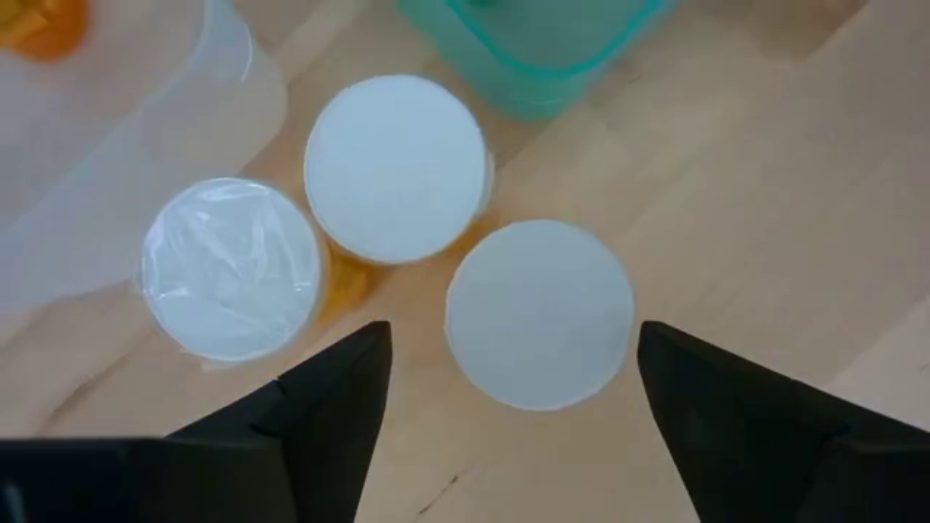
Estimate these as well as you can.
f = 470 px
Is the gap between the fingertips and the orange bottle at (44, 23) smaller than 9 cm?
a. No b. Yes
a.
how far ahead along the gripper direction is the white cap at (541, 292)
0.6 cm.
